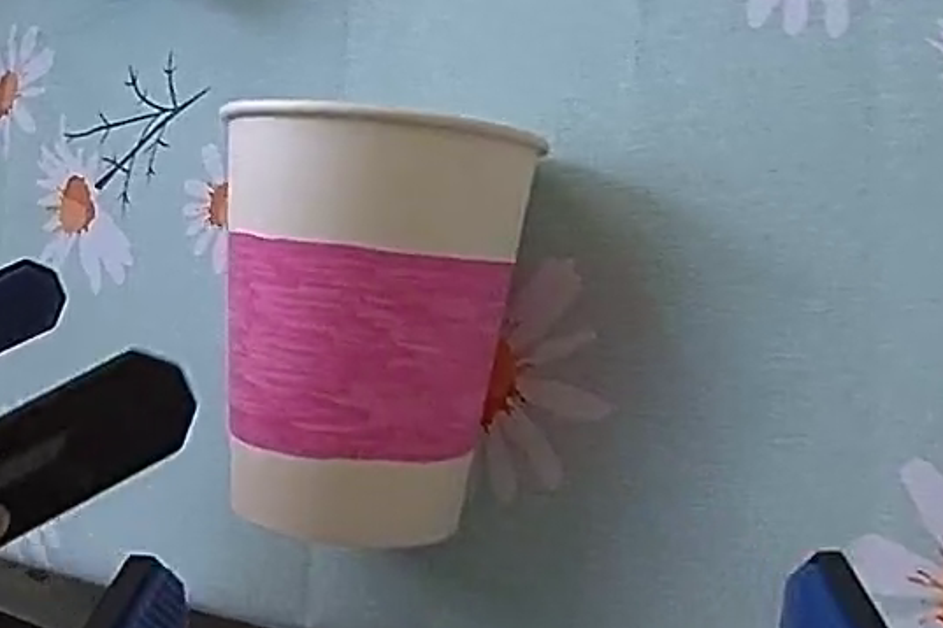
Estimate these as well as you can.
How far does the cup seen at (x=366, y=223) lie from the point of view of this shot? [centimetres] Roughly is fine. 21 cm
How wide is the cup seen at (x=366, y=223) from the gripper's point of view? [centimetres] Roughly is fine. 6 cm
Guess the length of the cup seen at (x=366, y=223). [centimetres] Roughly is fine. 9 cm
